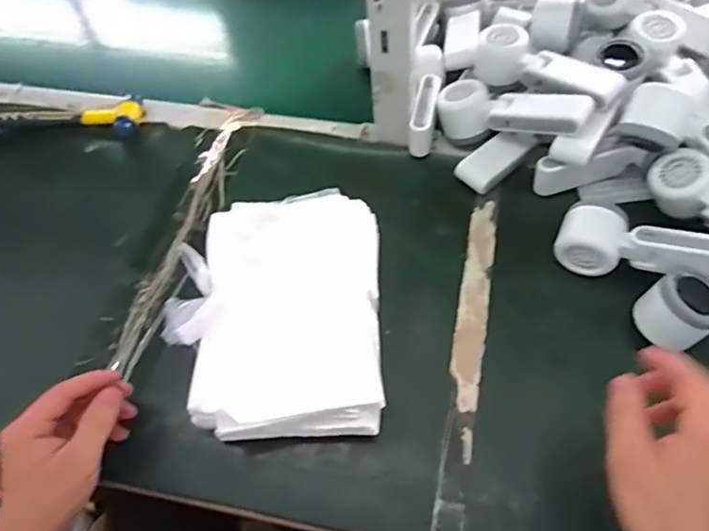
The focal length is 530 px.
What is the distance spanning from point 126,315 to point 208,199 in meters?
0.149

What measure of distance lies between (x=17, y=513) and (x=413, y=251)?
384 millimetres

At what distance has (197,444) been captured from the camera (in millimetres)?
461

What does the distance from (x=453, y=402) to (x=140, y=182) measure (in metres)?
0.430

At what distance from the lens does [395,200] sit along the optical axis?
57.4 cm

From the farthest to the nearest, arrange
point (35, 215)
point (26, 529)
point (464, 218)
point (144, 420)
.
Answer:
point (35, 215)
point (464, 218)
point (144, 420)
point (26, 529)

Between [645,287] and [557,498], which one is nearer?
[557,498]

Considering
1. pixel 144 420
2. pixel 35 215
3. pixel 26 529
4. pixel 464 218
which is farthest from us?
pixel 35 215

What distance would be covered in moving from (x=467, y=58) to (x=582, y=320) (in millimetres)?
340

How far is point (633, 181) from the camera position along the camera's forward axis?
55.5cm

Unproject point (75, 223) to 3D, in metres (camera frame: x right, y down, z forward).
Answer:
(-0.307, -0.047, 0.606)

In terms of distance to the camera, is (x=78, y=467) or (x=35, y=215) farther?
(x=35, y=215)

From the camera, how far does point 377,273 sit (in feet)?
1.676

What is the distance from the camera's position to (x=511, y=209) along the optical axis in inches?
22.20

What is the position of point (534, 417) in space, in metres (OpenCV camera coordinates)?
(0.156, 0.131, 0.449)

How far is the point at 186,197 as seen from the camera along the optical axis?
611 millimetres

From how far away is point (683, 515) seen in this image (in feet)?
0.920

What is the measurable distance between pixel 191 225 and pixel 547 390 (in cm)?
39.6

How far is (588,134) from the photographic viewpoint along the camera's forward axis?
20.40 inches

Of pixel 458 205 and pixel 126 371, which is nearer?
pixel 126 371

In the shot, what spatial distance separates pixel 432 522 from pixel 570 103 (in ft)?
1.352

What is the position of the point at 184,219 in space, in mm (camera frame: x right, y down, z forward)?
(-185, -50, 594)

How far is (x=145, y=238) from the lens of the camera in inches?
23.20
